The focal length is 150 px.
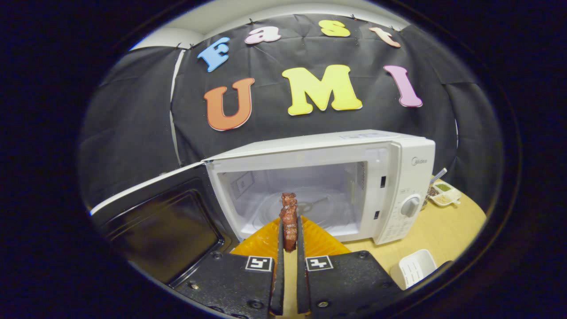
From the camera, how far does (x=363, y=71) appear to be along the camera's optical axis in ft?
1.642

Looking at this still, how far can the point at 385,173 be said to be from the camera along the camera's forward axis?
0.193 m

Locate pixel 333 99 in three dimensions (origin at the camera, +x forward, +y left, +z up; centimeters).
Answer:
(57.2, -22.4, 33.0)

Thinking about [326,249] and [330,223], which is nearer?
[326,249]

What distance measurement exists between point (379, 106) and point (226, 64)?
2.850ft

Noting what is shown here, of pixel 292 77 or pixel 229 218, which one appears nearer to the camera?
pixel 229 218

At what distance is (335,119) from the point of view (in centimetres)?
58.6

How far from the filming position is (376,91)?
1.675ft

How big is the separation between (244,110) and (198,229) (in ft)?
1.995

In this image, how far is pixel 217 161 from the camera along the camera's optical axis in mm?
259

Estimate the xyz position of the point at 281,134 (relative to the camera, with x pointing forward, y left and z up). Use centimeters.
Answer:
(64.3, 2.1, 14.5)

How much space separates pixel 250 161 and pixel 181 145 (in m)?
0.750

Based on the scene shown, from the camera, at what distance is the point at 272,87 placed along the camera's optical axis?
601 mm

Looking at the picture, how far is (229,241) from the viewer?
27.1 cm

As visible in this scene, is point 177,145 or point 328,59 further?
point 177,145

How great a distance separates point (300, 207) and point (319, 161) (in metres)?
0.246

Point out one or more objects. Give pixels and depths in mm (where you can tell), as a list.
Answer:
- sectioned dish (443,192)
- white microwave oven (398,177): 164 mm
- white slotted tray (414,268)

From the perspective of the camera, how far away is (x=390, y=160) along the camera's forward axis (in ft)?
0.591
